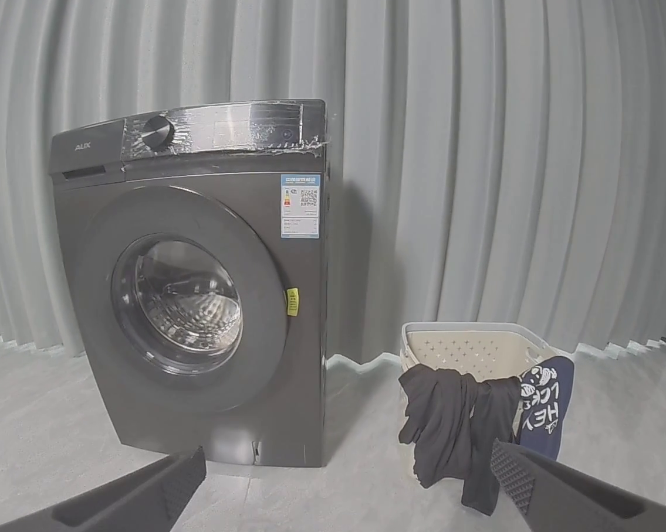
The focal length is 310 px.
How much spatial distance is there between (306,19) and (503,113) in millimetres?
776

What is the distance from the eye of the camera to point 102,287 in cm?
53.9

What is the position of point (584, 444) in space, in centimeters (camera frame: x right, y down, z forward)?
(79.8, 54.6, 68.5)

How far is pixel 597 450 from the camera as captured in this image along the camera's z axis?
0.650 meters

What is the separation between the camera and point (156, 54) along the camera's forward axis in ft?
2.902

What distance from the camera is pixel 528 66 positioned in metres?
0.931

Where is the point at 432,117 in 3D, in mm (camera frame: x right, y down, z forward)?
(339, -521, 984)

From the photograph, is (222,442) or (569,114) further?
(569,114)

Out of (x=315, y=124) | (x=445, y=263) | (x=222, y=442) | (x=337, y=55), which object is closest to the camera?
(x=315, y=124)

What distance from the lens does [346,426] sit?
0.849m

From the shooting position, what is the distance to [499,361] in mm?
798

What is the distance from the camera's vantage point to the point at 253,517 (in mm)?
540

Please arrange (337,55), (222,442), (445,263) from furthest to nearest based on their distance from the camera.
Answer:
(445,263), (337,55), (222,442)

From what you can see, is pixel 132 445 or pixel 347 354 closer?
pixel 132 445

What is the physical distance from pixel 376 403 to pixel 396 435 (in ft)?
0.527

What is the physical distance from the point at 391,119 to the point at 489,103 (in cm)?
36.3

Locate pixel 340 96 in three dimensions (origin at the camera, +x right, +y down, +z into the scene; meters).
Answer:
(0.022, -0.588, 0.993)

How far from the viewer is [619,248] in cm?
110.6

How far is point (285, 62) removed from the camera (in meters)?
0.954

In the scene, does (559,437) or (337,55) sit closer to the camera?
(559,437)

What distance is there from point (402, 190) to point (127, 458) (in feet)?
4.077

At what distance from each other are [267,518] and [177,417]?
0.320 meters

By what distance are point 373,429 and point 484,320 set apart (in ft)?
2.252
